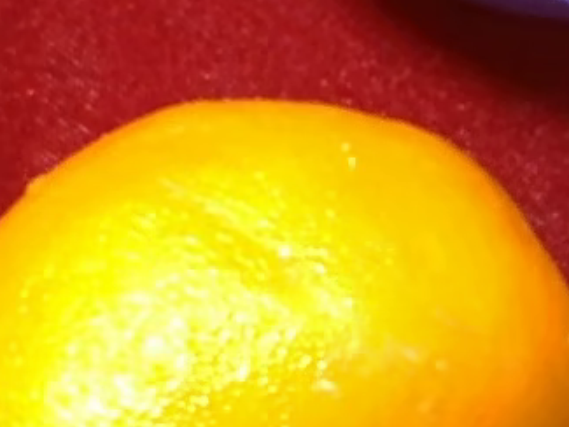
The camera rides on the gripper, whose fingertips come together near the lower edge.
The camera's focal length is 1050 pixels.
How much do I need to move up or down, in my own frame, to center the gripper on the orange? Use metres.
About 0.02 m up.
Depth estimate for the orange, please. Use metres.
Roughly 0.09 m from the viewpoint.
